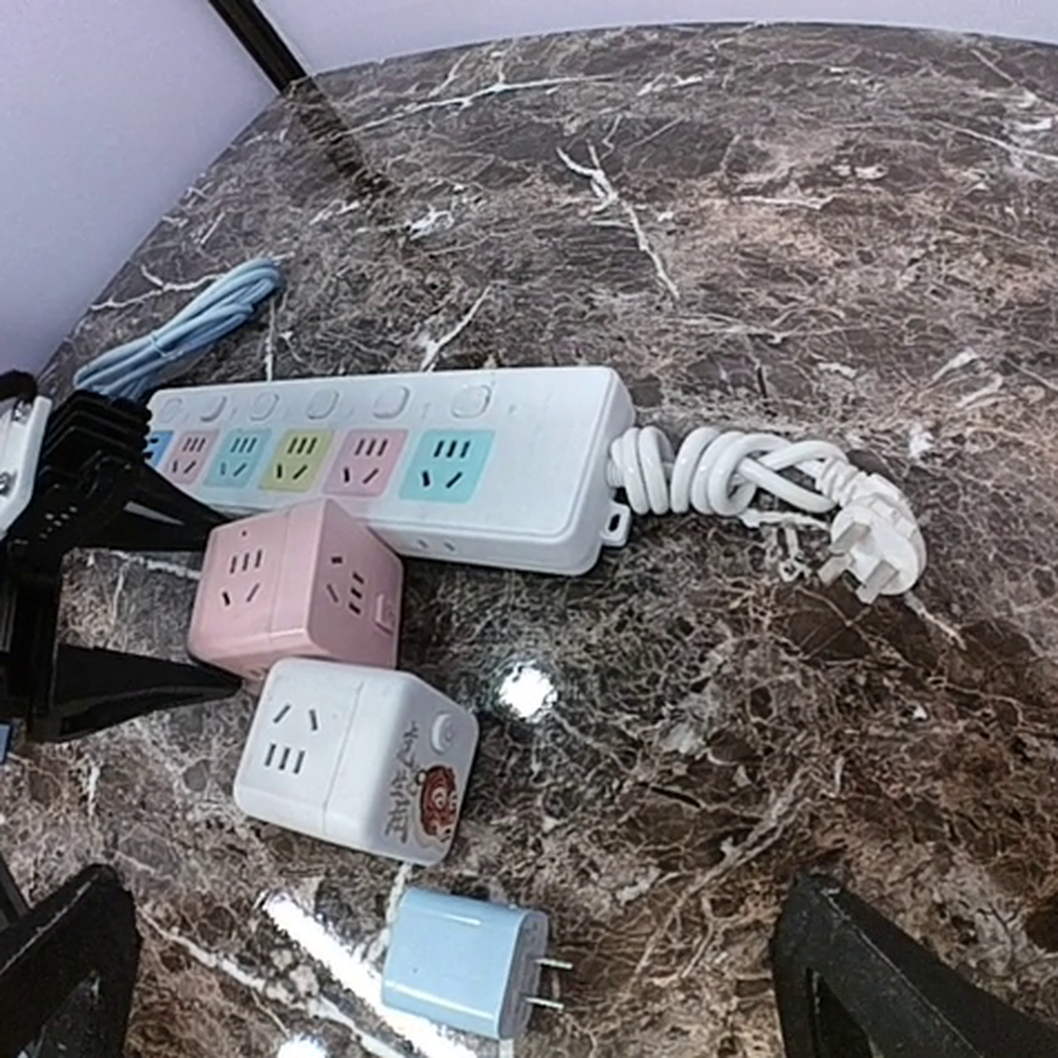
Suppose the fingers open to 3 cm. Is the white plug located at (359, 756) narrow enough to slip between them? no
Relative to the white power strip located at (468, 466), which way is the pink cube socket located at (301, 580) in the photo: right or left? left
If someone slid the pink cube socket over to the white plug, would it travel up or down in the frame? down
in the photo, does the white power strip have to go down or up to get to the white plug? down
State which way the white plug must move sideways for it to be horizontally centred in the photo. right
